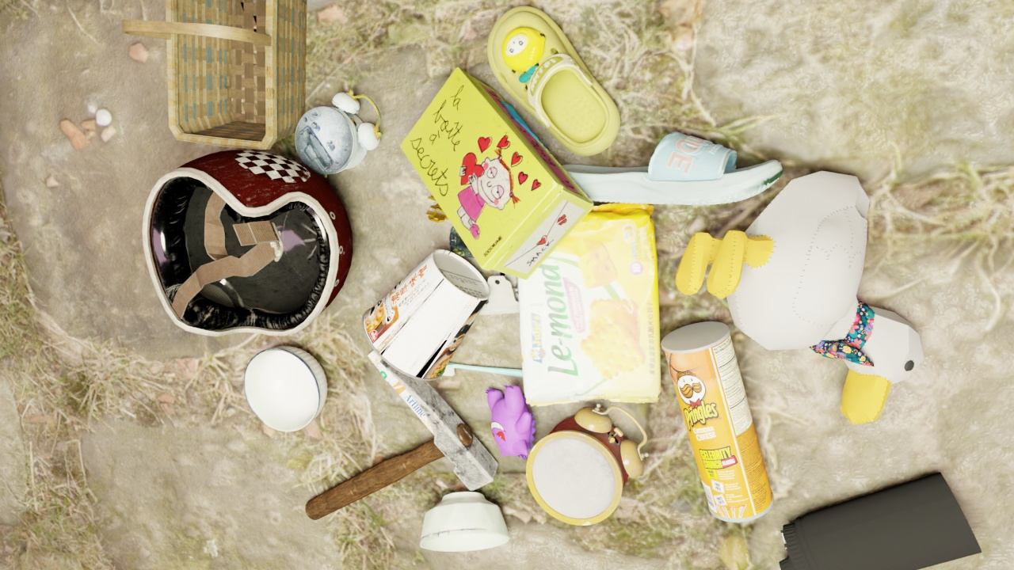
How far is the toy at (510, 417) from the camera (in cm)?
91.1
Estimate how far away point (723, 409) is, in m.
0.78
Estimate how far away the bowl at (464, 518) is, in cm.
95.0
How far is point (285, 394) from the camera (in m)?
0.97
